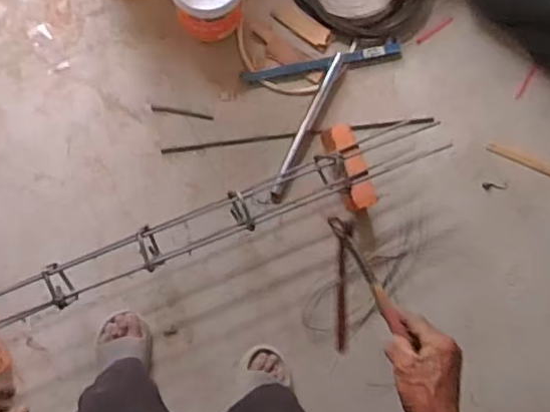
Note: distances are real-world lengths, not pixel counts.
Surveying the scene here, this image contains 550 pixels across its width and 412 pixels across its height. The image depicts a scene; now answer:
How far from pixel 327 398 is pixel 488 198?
63.2cm

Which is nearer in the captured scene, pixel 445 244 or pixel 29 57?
pixel 29 57

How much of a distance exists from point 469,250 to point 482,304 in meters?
0.165

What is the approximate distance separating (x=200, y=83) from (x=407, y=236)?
57.5 cm

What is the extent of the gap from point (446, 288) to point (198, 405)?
0.770 meters

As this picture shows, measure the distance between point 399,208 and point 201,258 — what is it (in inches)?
17.87

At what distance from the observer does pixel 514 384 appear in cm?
163.2

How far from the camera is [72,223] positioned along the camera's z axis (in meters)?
1.234

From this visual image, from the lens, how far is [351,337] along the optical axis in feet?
4.065

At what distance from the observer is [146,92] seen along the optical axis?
1.292 metres

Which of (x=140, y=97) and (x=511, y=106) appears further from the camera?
(x=511, y=106)

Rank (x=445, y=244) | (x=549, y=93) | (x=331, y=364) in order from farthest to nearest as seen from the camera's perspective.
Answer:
(x=445, y=244) → (x=549, y=93) → (x=331, y=364)

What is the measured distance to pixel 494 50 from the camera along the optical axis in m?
1.389

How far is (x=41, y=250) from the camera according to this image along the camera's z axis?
3.992ft

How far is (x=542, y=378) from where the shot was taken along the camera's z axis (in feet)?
5.157

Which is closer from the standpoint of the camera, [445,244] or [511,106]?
[511,106]

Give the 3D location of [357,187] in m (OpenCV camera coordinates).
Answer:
(0.174, -0.038, 1.255)

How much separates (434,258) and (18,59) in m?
1.152

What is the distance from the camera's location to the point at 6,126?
124.4 cm

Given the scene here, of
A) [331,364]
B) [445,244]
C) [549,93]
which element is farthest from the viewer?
[445,244]

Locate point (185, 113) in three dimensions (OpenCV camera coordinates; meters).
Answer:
(-0.199, -0.205, 1.303)

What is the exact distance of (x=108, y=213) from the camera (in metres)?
1.243

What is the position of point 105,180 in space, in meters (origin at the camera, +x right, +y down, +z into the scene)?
(-0.363, -0.054, 1.253)
